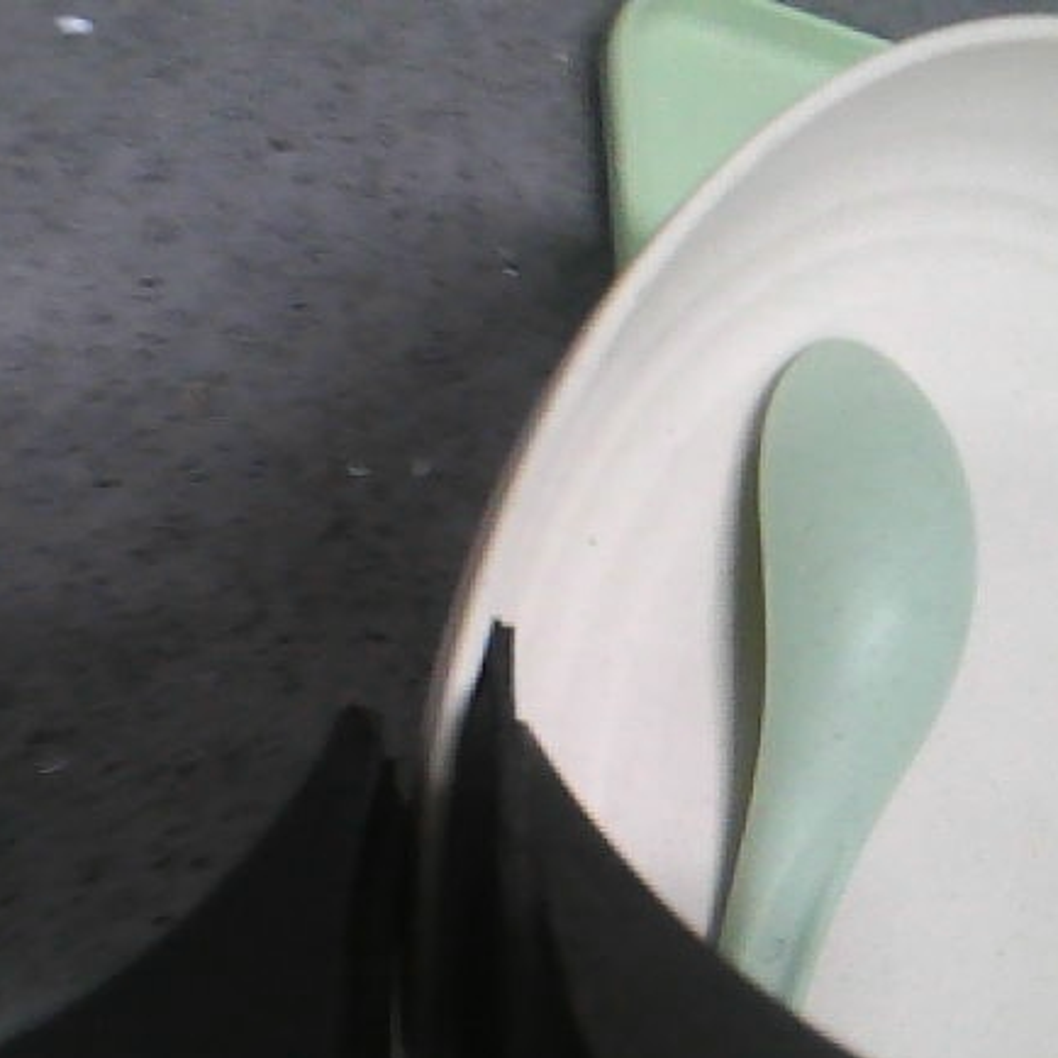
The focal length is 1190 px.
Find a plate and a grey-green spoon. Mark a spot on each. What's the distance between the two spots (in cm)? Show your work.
Plate: pixel (988, 205), depth ~ 18.3 cm
Grey-green spoon: pixel (864, 493), depth ~ 18.2 cm
Offset in the image plane ~ 4.8 cm
Depth offset = 18.3 - 18.2 = 0.1 cm
Total distance = sqrt(offset in the image plane**2 + depth offset**2) = sqrt(4.8**2 + 0.1**2) = 4.8 cm
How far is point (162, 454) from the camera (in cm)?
24.0
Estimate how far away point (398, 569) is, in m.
0.26
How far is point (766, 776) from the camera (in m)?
0.18
